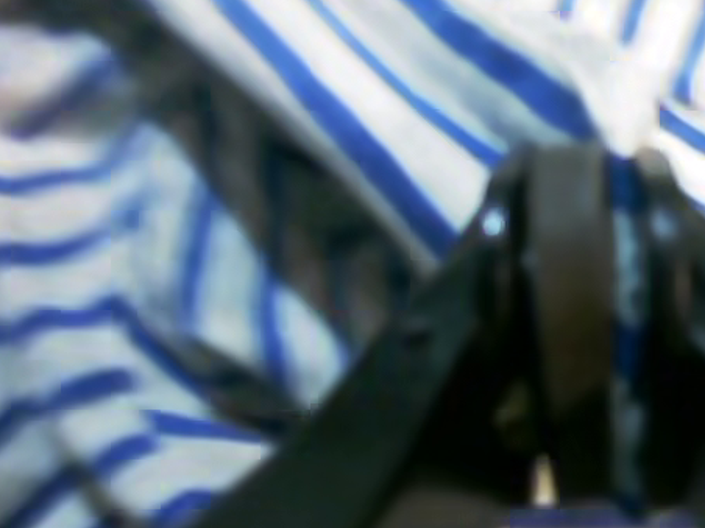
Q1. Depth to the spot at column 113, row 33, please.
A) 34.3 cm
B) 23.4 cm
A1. B)

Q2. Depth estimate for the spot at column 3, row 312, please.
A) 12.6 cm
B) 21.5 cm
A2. B)

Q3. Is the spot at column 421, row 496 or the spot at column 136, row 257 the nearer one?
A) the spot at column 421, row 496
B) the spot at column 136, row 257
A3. A)

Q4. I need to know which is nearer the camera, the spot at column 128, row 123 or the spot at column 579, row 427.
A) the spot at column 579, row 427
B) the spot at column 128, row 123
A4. A)

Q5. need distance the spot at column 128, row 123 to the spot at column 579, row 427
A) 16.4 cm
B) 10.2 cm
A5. A)

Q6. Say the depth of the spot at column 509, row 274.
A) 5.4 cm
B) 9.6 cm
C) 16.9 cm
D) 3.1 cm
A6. B)

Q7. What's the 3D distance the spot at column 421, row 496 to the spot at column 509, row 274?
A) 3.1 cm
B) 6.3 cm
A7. A)

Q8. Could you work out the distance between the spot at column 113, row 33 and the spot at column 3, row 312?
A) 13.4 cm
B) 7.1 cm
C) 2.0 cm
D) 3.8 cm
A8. B)

